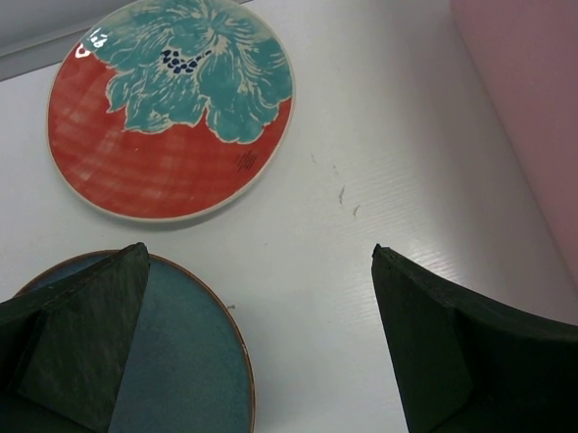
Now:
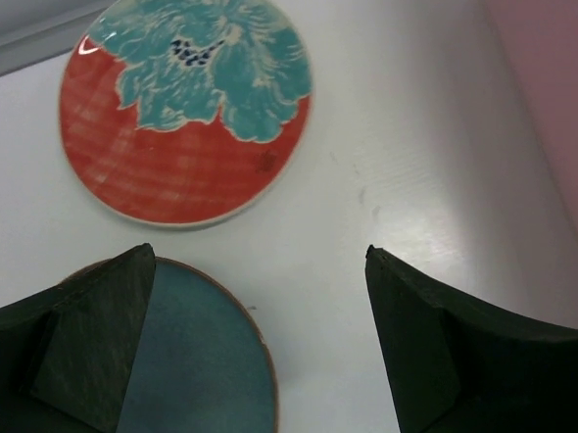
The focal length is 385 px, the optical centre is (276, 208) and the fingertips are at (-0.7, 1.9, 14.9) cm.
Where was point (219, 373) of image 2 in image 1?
[196, 375]
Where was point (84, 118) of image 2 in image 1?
[73, 119]
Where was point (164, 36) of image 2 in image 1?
[154, 46]
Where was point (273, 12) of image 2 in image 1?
[257, 24]
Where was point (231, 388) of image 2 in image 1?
[207, 391]
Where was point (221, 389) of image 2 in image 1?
[196, 390]
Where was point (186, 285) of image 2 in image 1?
[165, 279]
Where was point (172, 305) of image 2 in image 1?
[151, 302]
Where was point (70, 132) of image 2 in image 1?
[57, 132]
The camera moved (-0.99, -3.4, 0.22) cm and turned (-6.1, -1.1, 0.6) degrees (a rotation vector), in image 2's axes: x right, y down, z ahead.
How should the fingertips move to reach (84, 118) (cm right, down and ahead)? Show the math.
Same point in image 1: (73, 119)
Lens distortion: small
Corrected for the turn = (73, 119) rotated by (6.1, 1.1, -0.6) degrees = (75, 78)
Shift in y = 78 - 118 = -40 px
Pixels from centre = 78 - 208 = -130 px
Depth = (focal length * move down - pixels from centre * move ahead) / shift = (385 * (-3.4) - (-130) * 0.22) / (-40) = (-1309 - (-28.6)) / (-40) = -1280.4 / (-40) = 32.0 cm
Right of the camera: about -16.1 cm
Down from the camera: about -7.6 cm
Offset = (right, down, depth) - fingertips = (-16.1, -7.6, 32.0) - (-0.7, 1.9, 14.9) = (-15.4, -9.5, 17.1) cm
Is that point where the fingertips would close? no
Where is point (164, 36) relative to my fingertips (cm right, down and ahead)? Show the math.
Same point in image 1: (154, 46)
Lens distortion: small
Corrected for the turn = (154, 46) rotated by (6.1, 1.1, -0.6) degrees = (154, -2)
Shift in y = -2 - 36 = -38 px
Pixels from centre = -2 - 208 = -210 px
Depth = (focal length * move down - pixels from centre * move ahead) / shift = (385 * (-3.4) - (-210) * 0.22) / (-38) = (-1309 - (-46.2)) / (-38) = -1262.8 / (-38) = 33.2 cm
Right of the camera: about -9.8 cm
Down from the camera: about -14.9 cm
Offset = (right, down, depth) - fingertips = (-9.8, -14.9, 33.2) - (-0.7, 1.9, 14.9) = (-9.1, -16.8, 18.3) cm
Is that point where the fingertips would close? no
